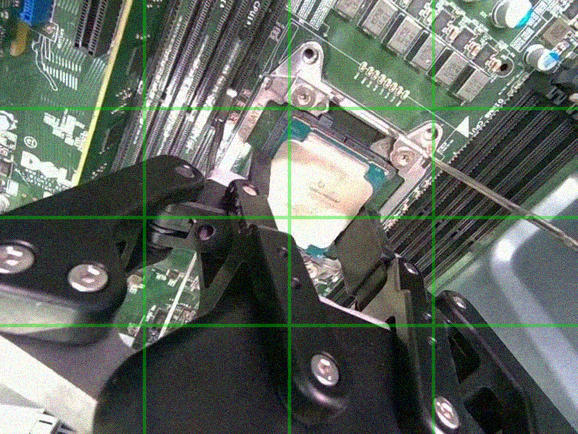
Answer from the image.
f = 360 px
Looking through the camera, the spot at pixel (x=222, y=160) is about 149mm away.
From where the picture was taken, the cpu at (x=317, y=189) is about 149mm away.
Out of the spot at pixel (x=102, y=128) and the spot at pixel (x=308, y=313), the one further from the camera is the spot at pixel (x=102, y=128).
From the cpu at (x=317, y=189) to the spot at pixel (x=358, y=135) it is 27mm.
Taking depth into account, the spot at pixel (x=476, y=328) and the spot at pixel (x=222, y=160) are 109mm apart.
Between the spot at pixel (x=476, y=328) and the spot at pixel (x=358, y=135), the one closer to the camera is the spot at pixel (x=476, y=328).
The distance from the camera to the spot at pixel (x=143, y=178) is 93mm.
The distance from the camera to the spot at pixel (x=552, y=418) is 83mm.
